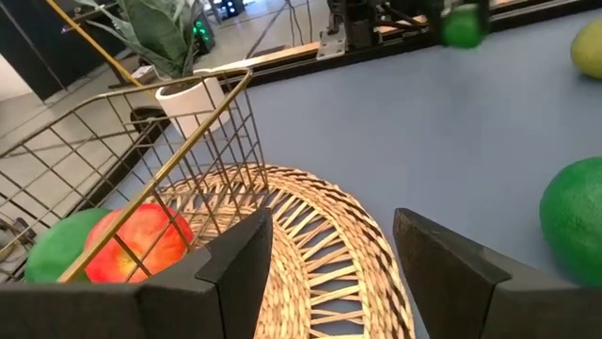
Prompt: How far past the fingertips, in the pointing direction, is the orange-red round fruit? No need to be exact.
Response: 80 millimetres

